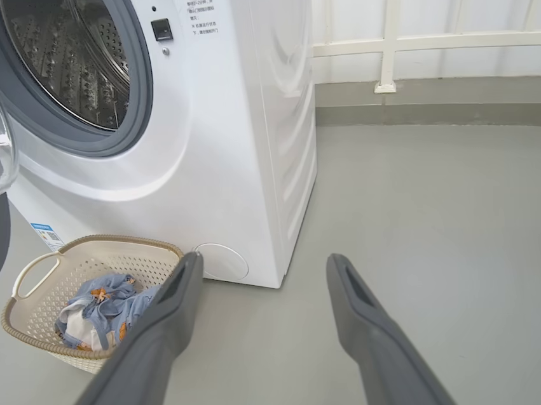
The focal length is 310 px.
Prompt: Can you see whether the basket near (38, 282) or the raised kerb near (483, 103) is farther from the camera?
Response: raised kerb

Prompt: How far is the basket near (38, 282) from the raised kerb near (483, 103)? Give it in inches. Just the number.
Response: 47.8

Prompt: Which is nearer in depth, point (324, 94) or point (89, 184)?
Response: point (89, 184)

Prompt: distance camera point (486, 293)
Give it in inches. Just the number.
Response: 21.0

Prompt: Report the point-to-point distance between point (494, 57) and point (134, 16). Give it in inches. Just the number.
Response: 47.5

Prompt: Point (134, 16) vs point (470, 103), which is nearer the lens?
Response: point (134, 16)

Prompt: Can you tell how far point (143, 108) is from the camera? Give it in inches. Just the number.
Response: 16.5

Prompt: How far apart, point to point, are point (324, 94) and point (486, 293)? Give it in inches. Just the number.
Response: 33.4

